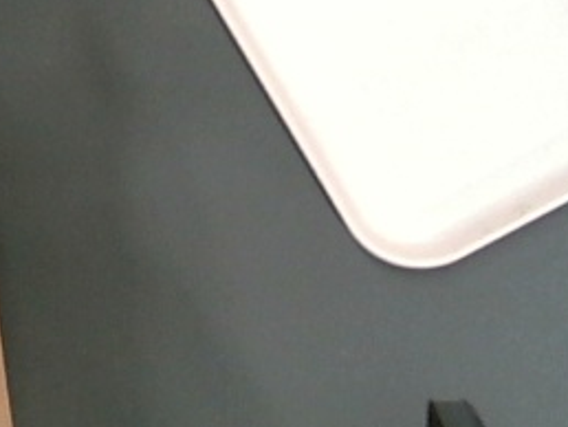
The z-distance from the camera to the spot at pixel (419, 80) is 36.8 centimeters.
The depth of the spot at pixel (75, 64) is 38.1 centimeters.
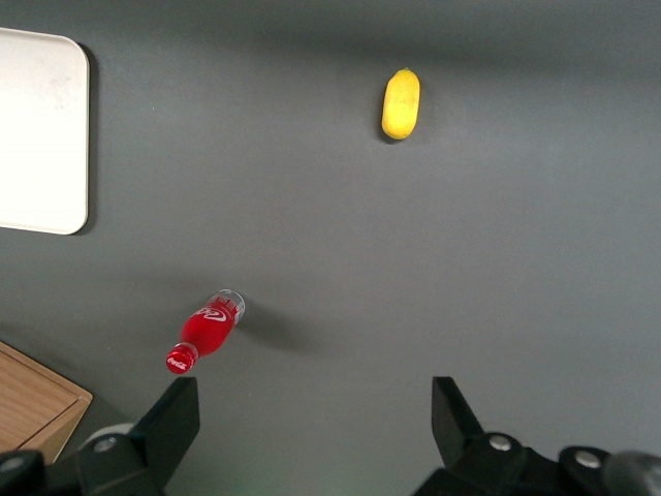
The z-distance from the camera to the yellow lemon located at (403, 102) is 50.5 centimeters.
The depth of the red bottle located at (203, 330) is 47.5 centimeters.
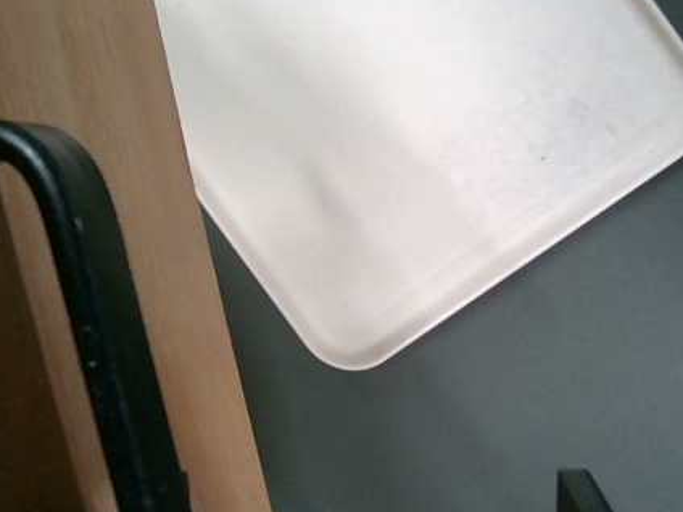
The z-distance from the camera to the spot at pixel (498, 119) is 34.3 centimeters.
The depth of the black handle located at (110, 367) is 10.7 centimeters.
